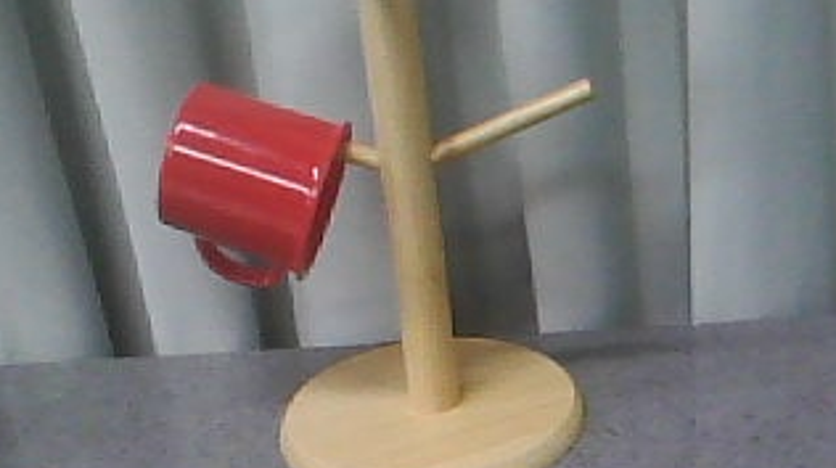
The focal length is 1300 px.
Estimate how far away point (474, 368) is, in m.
0.677
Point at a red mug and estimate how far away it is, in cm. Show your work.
Pixel: (250, 173)
Edges: (162, 164), (330, 215)
Size in pixels = sqrt((330 - 162)^2 + (215 - 164)^2) = 176 px
True size ≈ 7.1 cm
Depth = focal length * true size / size in pixels = 1300 * 7.1 / 176 = 52.4 cm
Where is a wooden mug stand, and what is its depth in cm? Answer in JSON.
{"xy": [437, 416], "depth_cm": 63.6}
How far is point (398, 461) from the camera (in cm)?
60.2
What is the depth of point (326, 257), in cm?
71.8
